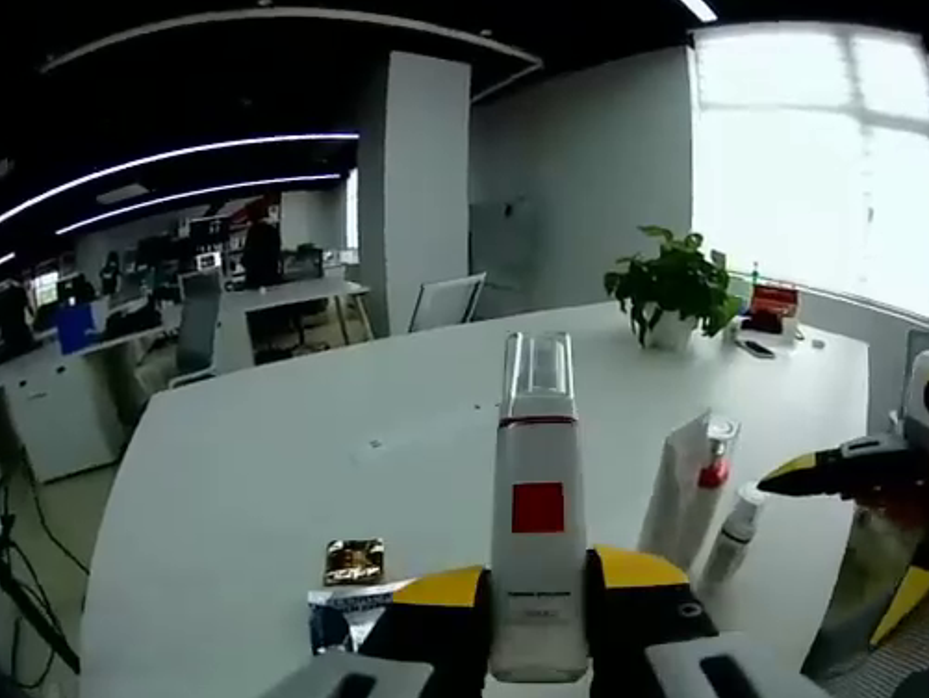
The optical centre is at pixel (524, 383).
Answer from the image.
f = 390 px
Estimate the camera-relative 3D coordinates of the small bottle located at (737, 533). Units: inches. Axes: x right, y down, z forward.
(6.9, 5.0, 10.4)
With axes x right, y down, z forward, give the vector in inches that goes from the camera to the potted plant.
(15.8, -8.5, 37.3)
Please state where the red square label is relative to the camera as three numbers (x, y, z) in inches, using axes x right, y down, z forward.
(0.2, 1.4, 4.2)
